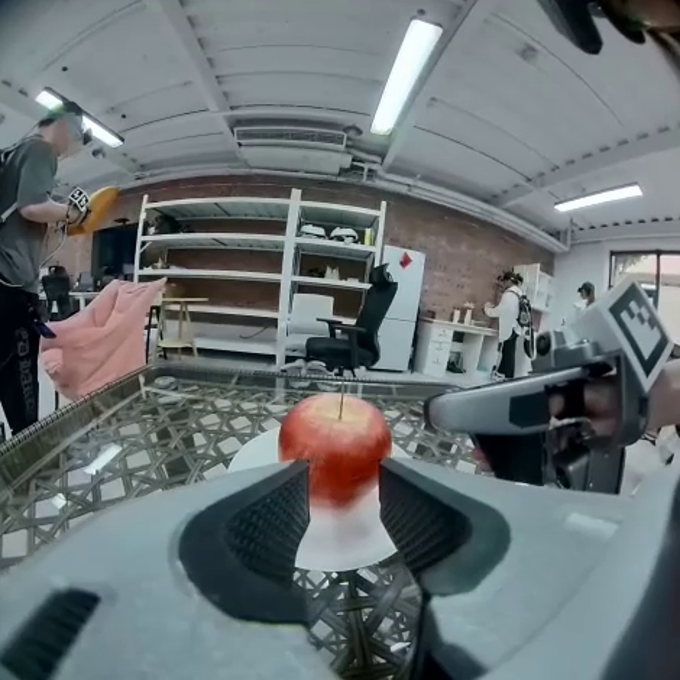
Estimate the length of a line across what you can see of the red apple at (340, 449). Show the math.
Actual size ≈ 7.1 cm
Edges: (304, 400), (368, 486)
Apparent size = sqrt((368 - 304)^2 + (486 - 400)^2) = 107 px
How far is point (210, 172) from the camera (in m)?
2.395
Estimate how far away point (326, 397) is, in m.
0.164
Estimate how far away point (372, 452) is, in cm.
12.6
